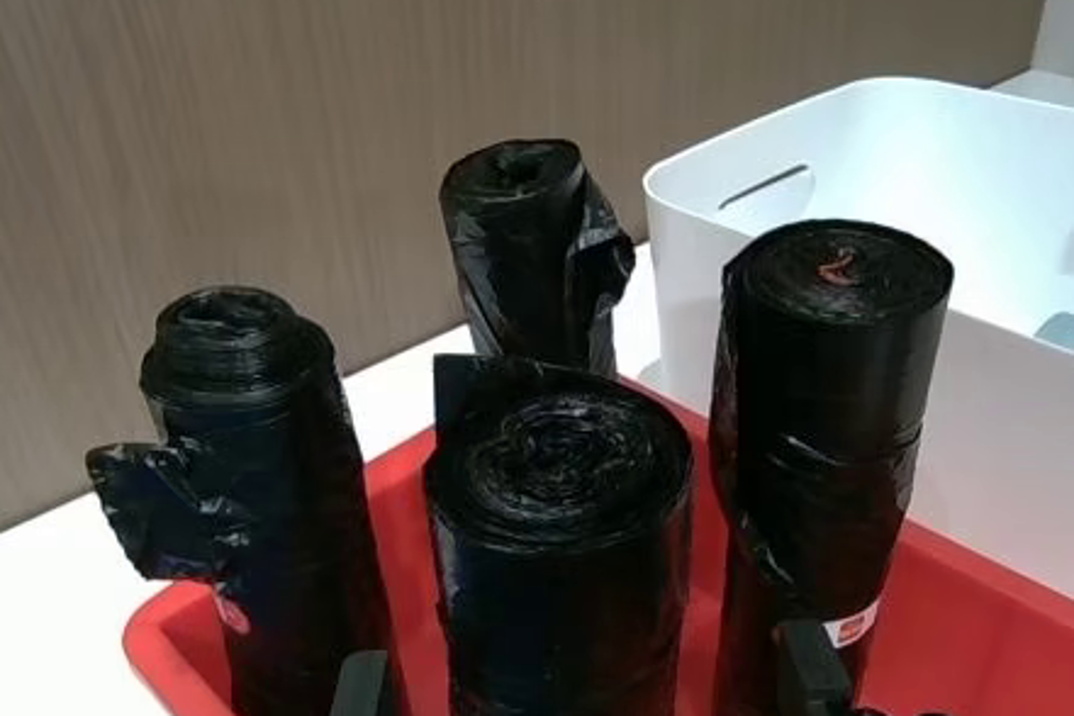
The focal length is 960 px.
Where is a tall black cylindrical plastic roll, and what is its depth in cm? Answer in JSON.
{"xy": [556, 476], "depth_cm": 14.9}
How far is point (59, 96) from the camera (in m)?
0.345
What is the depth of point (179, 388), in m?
0.194
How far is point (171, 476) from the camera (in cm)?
19.7
